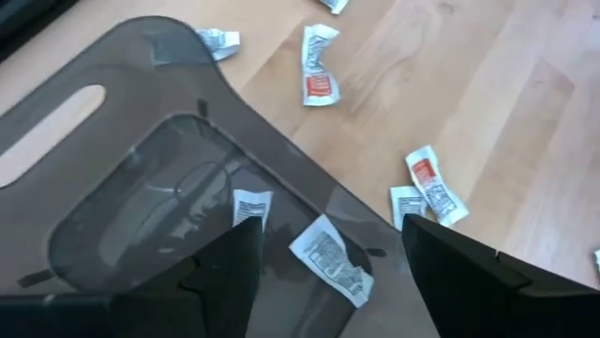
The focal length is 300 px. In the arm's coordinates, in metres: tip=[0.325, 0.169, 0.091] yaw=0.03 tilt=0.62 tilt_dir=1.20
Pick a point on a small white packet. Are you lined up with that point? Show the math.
Small white packet: at (317, 247)
Spot straight below the gripper: (280, 231)
Gap right in the picture ≈ 0.024 m
Gap up in the picture ≈ -0.010 m
Picture right, in the arm's axes = (cos(yaw), sin(yaw)) = (cos(0.03), sin(0.03)) = (1.000, 0.030)
Picture up, in the arm's axes = (-sin(yaw), cos(yaw)) = (-0.030, 1.000)
Move = gap right × picture right + gap up × picture up = 0.024 × (1.000, 0.030) + (-0.010) × (-0.030, 1.000) = (0.024, -0.009) m
Goal = tip + move = (0.325, 0.169) + (0.024, -0.009) = (0.349, 0.160) m
Distance to move = √(0.024² + (-0.009)²) = 0.026 m
Lined up (within 0.02 m)? 0.026 ≥ 0.02, so no
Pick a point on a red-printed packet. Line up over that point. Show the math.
Red-printed packet: at (322, 89)
Spot straight below the gripper: (280, 231)
Gap right in the picture ≈ 0.027 m
Gap up in the picture ≈ 0.100 m
Picture right, in the arm's axes = (cos(yaw), sin(yaw)) = (cos(0.03), sin(0.03)) = (1.000, 0.030)
Picture up, in the arm's axes = (-sin(yaw), cos(yaw)) = (-0.030, 1.000)
Move = gap right × picture right + gap up × picture up = 0.027 × (1.000, 0.030) + 0.100 × (-0.030, 1.000) = (0.024, 0.101) m
Goal = tip + move = (0.325, 0.169) + (0.024, 0.101) = (0.349, 0.270) m
Distance to move = √(0.024² + 0.101²) = 0.104 m
Already lined up (within 0.02 m)? 0.104 ≥ 0.02, so no
